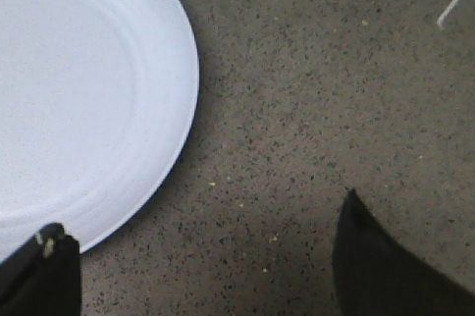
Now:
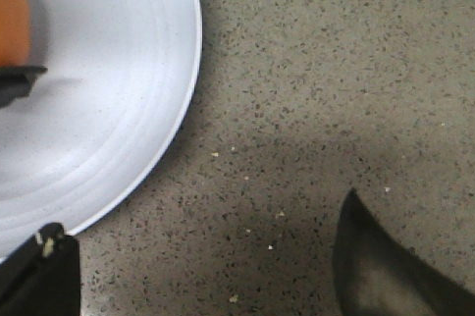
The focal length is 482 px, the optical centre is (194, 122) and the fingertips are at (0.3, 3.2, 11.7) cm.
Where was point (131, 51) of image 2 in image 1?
[135, 93]
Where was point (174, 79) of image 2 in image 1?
[173, 117]
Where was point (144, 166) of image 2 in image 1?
[147, 191]
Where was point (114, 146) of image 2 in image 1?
[119, 176]
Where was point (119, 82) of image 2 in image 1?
[124, 120]
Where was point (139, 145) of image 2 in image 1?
[141, 175]
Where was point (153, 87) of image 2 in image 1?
[155, 124]
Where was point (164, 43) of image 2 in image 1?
[165, 86]
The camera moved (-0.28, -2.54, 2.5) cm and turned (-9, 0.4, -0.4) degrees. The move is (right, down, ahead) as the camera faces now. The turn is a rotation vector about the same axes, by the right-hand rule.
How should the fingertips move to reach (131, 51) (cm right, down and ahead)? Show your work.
Same point in image 1: (135, 93)
Lens distortion: small
Corrected for the turn = (135, 93) rotated by (9, -0.4, 0.4) degrees = (131, 15)
Shift in y = 15 − 51 = -36 px
Pixels from centre = 15 − 122 = -107 px
Depth = (focal length × move down − pixels from centre × move ahead) ÷ shift = (482 × (-2.54) − (-107) × 2.5) ÷ (-36) = (-1224.28 − (-267.5)) ÷ (-36) = -956.78 ÷ (-36) = 26.6 cm
Right of the camera = (x − centre x) × depth ÷ focal length = (131 − 194) × 26.6 ÷ 482 = -3.5 cm
Down from the camera = (y − centre y) × depth ÷ focal length = (51 − 122) × 26.6 ÷ 482 = -3.9 cm
From the fingertips = (right, down, depth) − fingertips = (-3.5, -3.9, 26.6) − (0.3, 3.2, 11.7) = (-3.8, -7.1, 14.9) cm
Would the fingertips close on that exact spot? no
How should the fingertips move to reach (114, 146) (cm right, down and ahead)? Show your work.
Same point in image 1: (119, 176)
Lens distortion: small
Corrected for the turn = (119, 176) rotated by (9, -0.4, 0.4) degrees = (116, 100)
Shift in y = 100 − 146 = -46 px
Pixels from centre = 100 − 122 = -22 px
Depth = (focal length × move down − pixels from centre × move ahead) ÷ shift = (482 × (-2.54) − (-22) × 2.5) ÷ (-46) = (-1224.28 − (-55)) ÷ (-46) = -1169.28 ÷ (-46) = 25.4 cm
Right of the camera = (x − centre x) × depth ÷ focal length = (114 − 194) × 25.4 ÷ 482 = -4.2 cm
Down from the camera = (y − centre y) × depth ÷ focal length = (146 − 122) × 25.4 ÷ 482 = 1.3 cm
From the fingertips = (right, down, depth) − fingertips = (-4.2, 1.3, 25.4) − (0.3, 3.2, 11.7) = (-4.5, -1.9, 13.7) cm
Would the fingertips close on that exact spot? no
